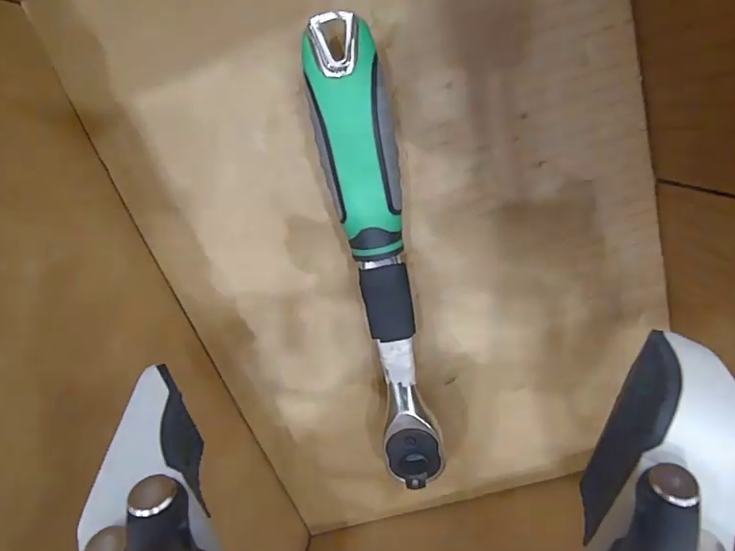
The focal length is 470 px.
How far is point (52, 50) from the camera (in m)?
0.18
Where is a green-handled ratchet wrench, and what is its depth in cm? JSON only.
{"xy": [366, 193], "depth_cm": 18.0}
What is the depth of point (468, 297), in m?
0.22
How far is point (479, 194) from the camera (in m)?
0.20
